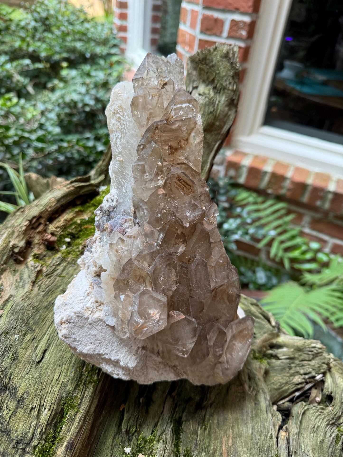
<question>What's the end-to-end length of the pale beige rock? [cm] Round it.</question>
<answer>Approximately 21 centimeters.</answer>
